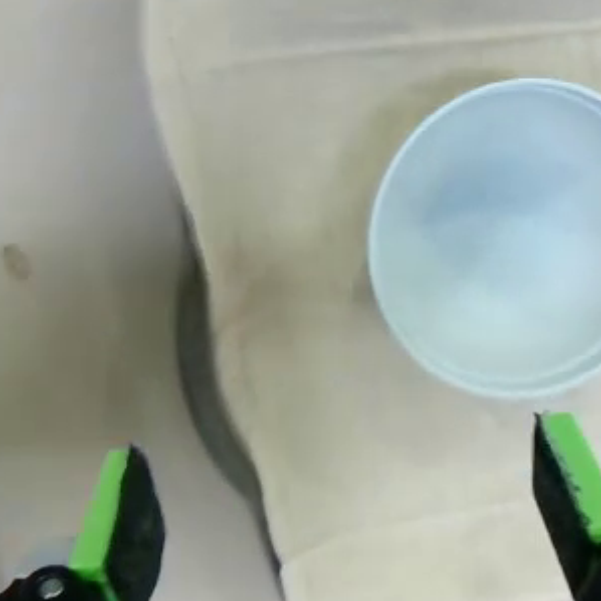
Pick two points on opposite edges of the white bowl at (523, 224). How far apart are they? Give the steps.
Physical size ~ 12.2 cm
Edge pixels: (522, 79), (522, 396)
Size in pixels = 396 - 79 = 317 px
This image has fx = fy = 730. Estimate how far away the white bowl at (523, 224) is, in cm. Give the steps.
Depth = focal length * physical size / size in pixels = 730 * 12.2 / 317 = 28.1 cm
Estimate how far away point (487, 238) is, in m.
0.291
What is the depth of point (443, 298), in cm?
29.2
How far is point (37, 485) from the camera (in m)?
0.291
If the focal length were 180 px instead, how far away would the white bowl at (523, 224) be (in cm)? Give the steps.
Depth = focal length * physical size / size in pixels = 180 * 12.2 / 317 = 6.9 cm
